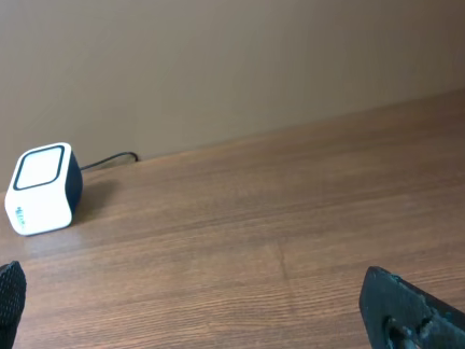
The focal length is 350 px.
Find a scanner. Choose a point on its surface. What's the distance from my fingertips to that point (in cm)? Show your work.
Where the fingertips would meet: pixel (192, 282), depth ≈ 9.5 cm
Scanner: pixel (44, 189), depth ≈ 48.1 cm
Ahead = object depth - fingertip depth = 48.1 - 9.5 = 38.6 cm
Right of the fingertips ≈ -20.4 cm
Down from the fingertips ≈ 1.4 cm
Total distance = sqrt(ahead^2 + right^2 + down^2) = sqrt(38.6^2 + (-20.4)^2 + 1.4^2) = 43.7 cm
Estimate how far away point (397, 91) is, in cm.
60.2
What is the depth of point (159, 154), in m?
0.643
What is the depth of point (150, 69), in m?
0.574
